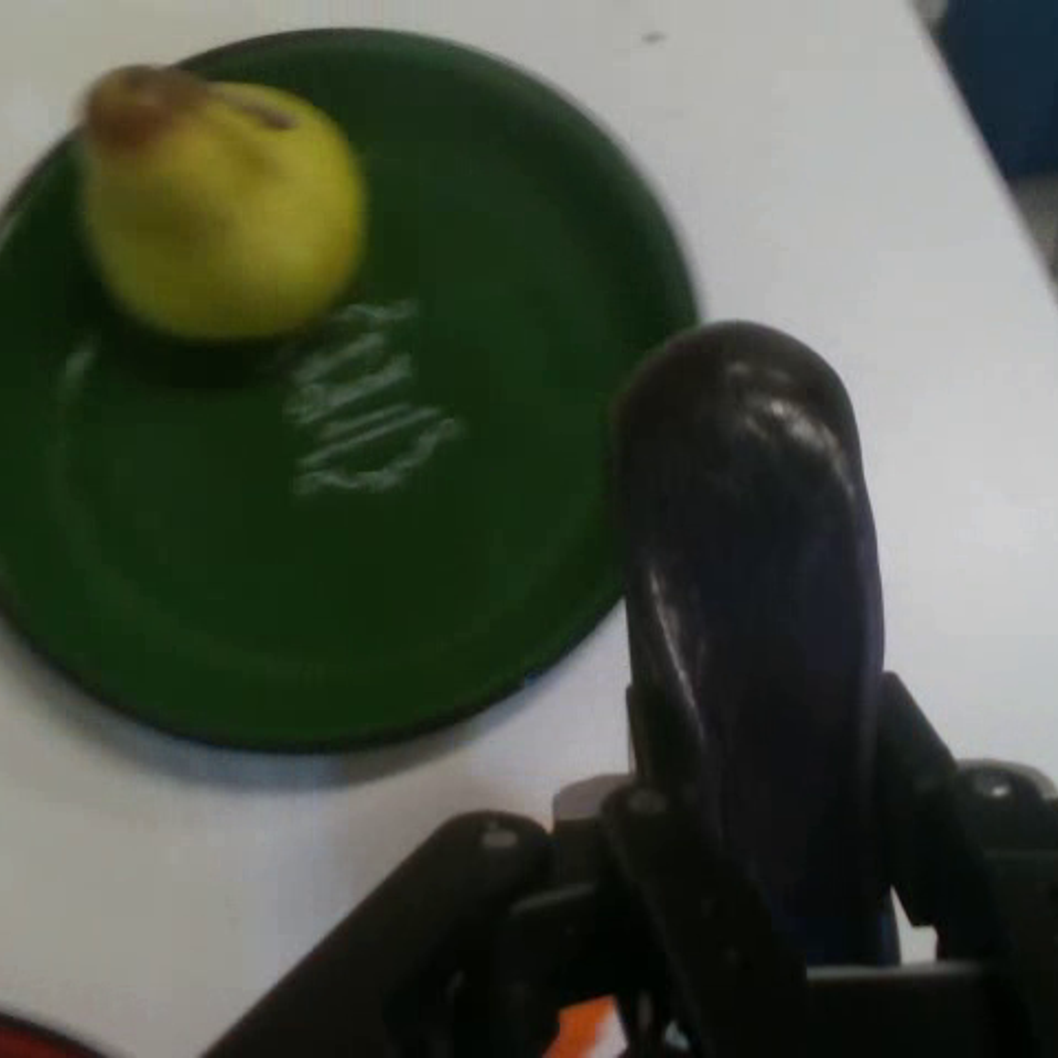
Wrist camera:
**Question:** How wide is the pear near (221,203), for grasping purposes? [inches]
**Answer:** 3 in.

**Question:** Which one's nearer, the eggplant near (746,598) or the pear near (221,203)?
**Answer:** The eggplant.

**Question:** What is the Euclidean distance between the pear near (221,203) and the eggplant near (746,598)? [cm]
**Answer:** 25 cm.

